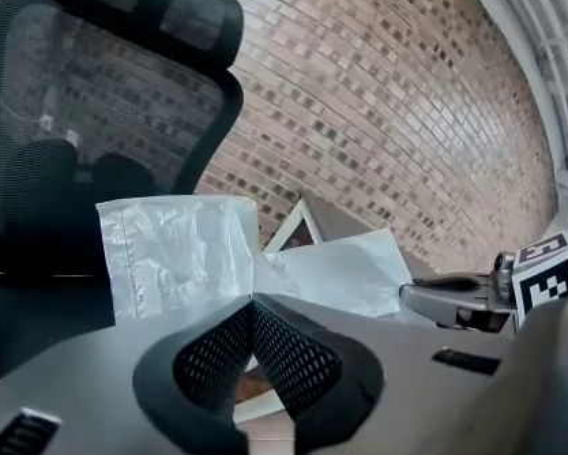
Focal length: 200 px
Q: Looking at this photo, is the spot at (219,111) or the spot at (398,135) farther from where the picture was taken? Reply in plain English.
A: My answer is the spot at (398,135).
Q: Guess how far the spot at (412,294) is from the lens. Reply in plain English.
A: It's about 8.6 inches away.
Q: Distance of the spot at (384,74) from the lens? Reply in plain English.
A: Estimated at 29.1 inches.
Q: Estimate depth: the spot at (168,12). Reply in plain English.
A: 7.2 inches from the camera.
Q: Please give distance of the spot at (219,111) from the spot at (326,145). Reply in plain English.
A: 24.7 inches
Q: How far off is the spot at (326,145) from whoever took this picture? Reply in plain English.
A: Maybe 35.1 inches.
